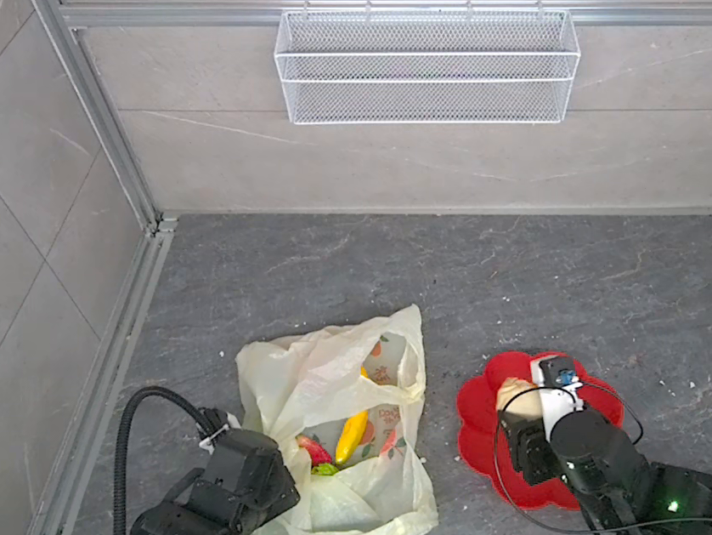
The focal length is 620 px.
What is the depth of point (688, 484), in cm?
58.2
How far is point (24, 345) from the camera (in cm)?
87.4
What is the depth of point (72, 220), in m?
1.006
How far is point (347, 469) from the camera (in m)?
0.830
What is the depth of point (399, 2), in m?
0.920
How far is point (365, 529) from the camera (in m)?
0.700
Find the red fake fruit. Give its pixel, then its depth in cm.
(319, 455), 89.1 cm
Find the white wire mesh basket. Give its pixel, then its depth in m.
(329, 75), 0.952 m
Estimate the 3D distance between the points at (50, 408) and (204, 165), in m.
0.488
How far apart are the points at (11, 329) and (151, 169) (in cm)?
42.3
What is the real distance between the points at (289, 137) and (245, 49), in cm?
18.9
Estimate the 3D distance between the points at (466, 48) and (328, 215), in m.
0.451
